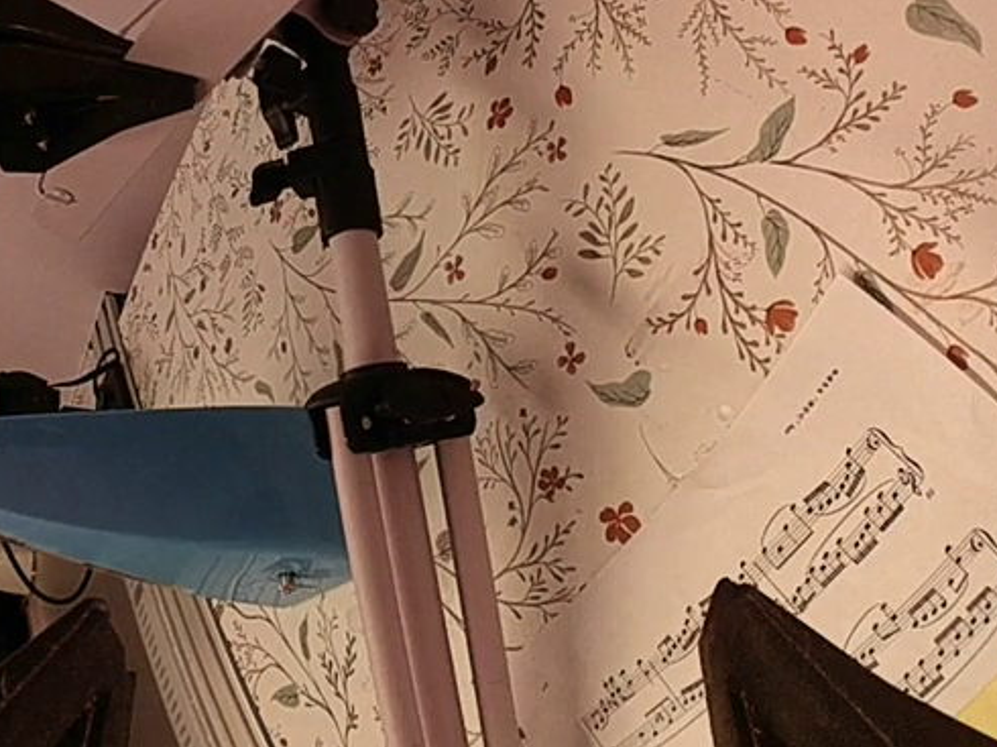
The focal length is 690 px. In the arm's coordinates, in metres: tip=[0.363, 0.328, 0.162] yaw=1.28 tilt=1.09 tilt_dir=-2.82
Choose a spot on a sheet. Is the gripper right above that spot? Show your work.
Sheet: at (863, 493)
Where the gripper would land: (771, 558)
Gap right in the picture ≈ 0.033 m
Gap up in the picture ≈ 0.016 m
Picture right, in the arm's axes = (cos(yaw), sin(yaw)) = (cos(1.28), sin(1.28)) = (0.287, 0.958)
Picture up, in the arm's axes = (-sin(yaw), cos(yaw)) = (-0.958, 0.287)
Move = gap right · picture right + gap up · picture up = 0.033 · (0.287, 0.958) + 0.016 · (-0.958, 0.287) = (-0.006, 0.036) m
New position = tip + move = (0.363, 0.328) + (-0.006, 0.036) = (0.357, 0.364) m
Distance to move = √((-0.006)² + 0.036²) = 0.036 m
Lined up (within 0.02 m)? 0.036 ≥ 0.02, so no
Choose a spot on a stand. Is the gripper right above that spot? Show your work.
Stand: at (389, 408)
Where the gripper would land: (771, 558)
Gap right in the picture ≈ -0.083 m
Gap up in the picture ≈ 0.058 m
Picture right, in the arm's axes = (cos(yaw), sin(yaw)) = (cos(1.28), sin(1.28)) = (0.287, 0.958)
Picture up, in the arm's axes = (-sin(yaw), cos(yaw)) = (-0.958, 0.287)
Move = gap right · picture right + gap up · picture up = -0.083 · (0.287, 0.958) + 0.058 · (-0.958, 0.287) = (-0.079, -0.063) m
New position = tip + move = (0.363, 0.328) + (-0.079, -0.063) = (0.284, 0.265) m
Distance to move = √((-0.079)² + (-0.063)²) = 0.101 m
Lined up (within 0.02 m)? 0.101 ≥ 0.02, so no
